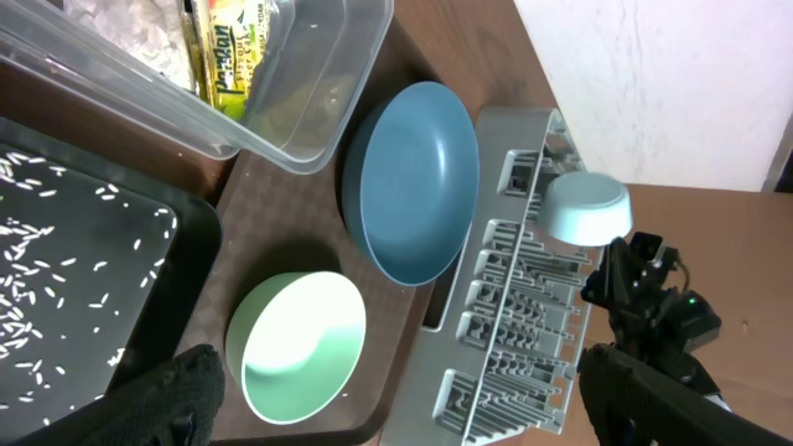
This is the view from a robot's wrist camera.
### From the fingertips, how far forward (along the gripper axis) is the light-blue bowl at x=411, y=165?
~35.9 cm

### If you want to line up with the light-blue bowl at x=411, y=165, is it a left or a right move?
Right

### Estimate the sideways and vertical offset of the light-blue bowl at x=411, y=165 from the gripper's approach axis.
Right 1.4 cm, then down 6.6 cm

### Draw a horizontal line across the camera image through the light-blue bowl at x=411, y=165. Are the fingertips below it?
Yes

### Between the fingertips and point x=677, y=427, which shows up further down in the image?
Point x=677, y=427

